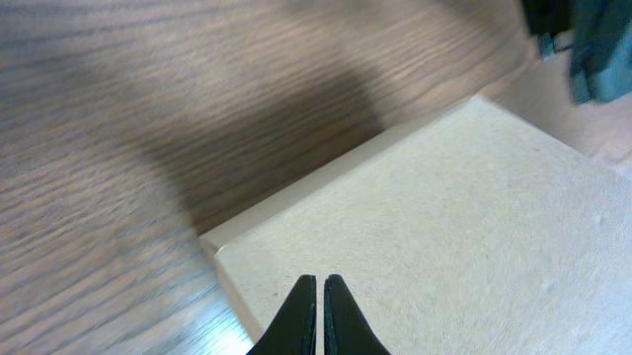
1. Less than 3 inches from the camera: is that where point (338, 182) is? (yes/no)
No.
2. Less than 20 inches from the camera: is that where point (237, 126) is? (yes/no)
Yes.
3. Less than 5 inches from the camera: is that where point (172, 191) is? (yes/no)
No.
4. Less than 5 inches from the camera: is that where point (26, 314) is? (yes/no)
No.
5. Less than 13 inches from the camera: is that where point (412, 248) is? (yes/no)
Yes.
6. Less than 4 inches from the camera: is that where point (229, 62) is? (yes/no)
No.
